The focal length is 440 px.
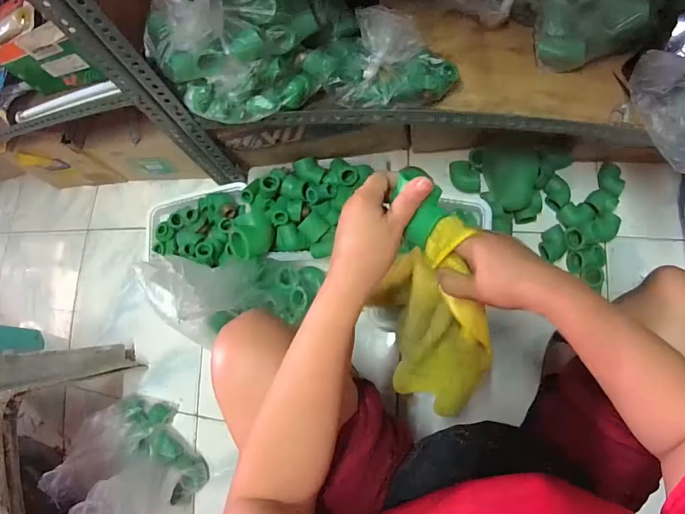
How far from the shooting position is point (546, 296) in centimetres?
34.1

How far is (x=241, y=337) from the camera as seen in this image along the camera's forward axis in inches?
17.14

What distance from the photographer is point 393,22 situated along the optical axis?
1.790 ft

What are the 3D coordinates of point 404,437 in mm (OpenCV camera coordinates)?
(71, 206, 465)

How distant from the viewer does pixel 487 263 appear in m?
0.362

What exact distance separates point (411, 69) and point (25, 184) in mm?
1308

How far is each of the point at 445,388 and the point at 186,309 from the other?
37.0 cm

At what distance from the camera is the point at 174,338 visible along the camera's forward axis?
3.049 ft

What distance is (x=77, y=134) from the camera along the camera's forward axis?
81.2cm

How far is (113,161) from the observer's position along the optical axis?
3.118 ft

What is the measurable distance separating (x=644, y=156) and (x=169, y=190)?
3.661ft

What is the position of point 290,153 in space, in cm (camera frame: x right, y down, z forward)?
(-9.8, -19.8, 81.3)

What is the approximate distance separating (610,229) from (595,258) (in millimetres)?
82

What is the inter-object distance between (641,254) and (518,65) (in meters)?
0.500

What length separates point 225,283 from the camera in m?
0.661

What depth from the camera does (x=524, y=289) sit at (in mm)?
348

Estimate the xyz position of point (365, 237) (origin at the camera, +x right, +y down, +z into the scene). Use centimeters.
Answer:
(2.0, -1.7, 37.7)

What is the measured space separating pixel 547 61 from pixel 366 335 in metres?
0.568
